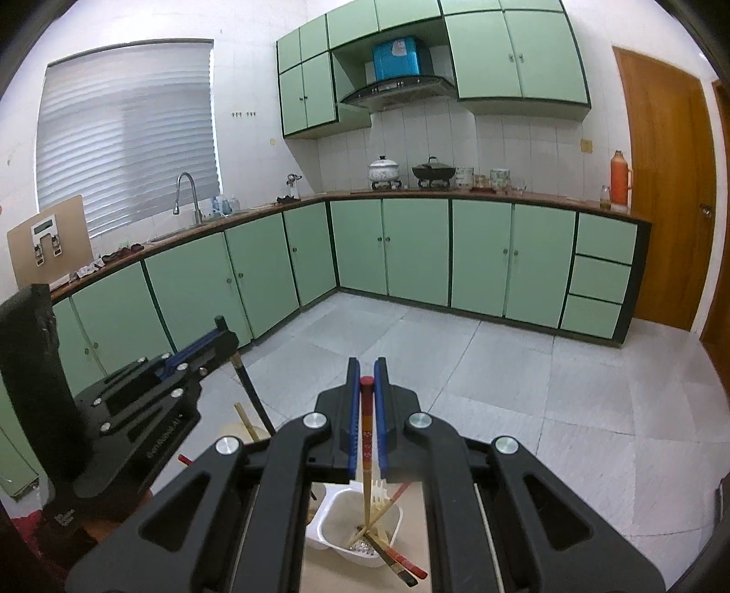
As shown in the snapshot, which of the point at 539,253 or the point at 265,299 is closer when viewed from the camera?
the point at 539,253

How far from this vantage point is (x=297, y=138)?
2.238 meters

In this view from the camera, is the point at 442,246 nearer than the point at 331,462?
No

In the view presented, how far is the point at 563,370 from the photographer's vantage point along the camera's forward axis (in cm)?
115.6

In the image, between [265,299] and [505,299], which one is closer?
[505,299]

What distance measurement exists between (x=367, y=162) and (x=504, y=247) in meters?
1.453

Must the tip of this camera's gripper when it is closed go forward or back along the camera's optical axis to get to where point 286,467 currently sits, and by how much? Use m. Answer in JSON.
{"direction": "back", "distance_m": 0.071}

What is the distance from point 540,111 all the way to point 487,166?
1.983 ft

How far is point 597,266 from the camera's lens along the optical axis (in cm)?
111.4

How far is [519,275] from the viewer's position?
142.8 cm

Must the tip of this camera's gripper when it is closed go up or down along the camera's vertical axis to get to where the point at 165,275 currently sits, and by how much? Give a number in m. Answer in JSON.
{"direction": "up", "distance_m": 0.156}

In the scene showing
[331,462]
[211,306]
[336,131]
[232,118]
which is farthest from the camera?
[336,131]

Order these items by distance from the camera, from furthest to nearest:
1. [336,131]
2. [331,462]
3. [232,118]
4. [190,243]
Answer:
[336,131] > [232,118] > [190,243] > [331,462]

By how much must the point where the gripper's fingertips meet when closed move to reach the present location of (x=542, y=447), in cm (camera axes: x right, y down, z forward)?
(67.5, 53.4, 67.9)

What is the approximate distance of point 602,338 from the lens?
1218 mm

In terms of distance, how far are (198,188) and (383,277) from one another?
1516 mm

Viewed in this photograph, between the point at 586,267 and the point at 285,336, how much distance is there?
6.061 ft

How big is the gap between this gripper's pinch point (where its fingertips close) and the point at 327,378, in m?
1.297

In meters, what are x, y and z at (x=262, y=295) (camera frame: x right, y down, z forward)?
(-0.644, -0.020, 1.666)

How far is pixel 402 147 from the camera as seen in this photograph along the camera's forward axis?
79.71 inches

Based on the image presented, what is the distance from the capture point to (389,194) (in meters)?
1.705

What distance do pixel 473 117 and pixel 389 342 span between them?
66.48 inches

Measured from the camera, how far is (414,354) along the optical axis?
147.0cm

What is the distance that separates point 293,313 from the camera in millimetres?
2026

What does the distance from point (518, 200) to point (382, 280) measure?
3.604ft

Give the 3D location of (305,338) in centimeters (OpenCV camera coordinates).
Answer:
(-37.7, 24.5, 171.9)

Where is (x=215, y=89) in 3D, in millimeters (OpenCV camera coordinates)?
(-1159, -1610, 1469)
